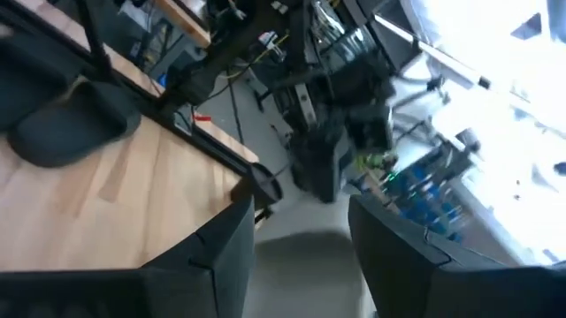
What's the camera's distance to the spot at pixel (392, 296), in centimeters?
7.6 centimeters.

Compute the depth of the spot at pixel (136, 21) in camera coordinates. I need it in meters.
2.472 meters.

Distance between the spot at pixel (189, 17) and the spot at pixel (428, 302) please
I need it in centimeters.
182.3 centimeters.

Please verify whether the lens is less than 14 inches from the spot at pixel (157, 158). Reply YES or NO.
NO.

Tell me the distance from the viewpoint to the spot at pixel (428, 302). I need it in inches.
2.4 inches.

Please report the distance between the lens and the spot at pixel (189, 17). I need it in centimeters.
160.0 centimeters.

